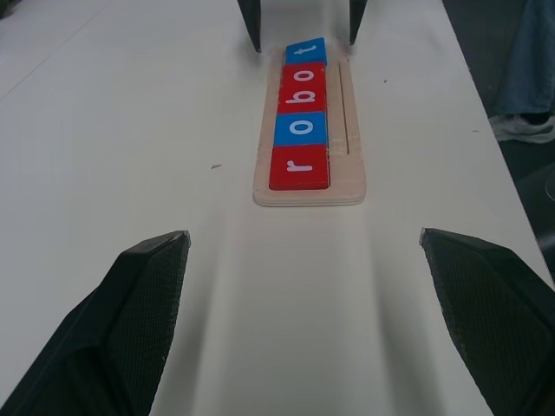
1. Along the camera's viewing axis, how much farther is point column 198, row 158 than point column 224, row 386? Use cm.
8.5 cm.
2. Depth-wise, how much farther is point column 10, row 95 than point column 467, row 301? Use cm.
22.0 cm.
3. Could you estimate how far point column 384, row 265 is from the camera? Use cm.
15.5 cm.
